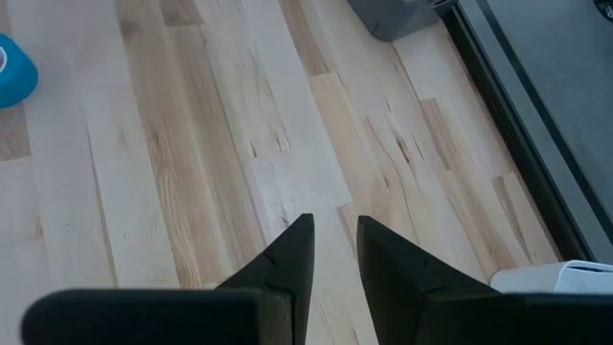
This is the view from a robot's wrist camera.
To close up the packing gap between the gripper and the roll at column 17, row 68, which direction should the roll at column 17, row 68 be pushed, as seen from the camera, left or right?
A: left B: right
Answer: B
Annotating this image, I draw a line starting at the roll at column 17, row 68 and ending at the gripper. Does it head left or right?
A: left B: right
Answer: B
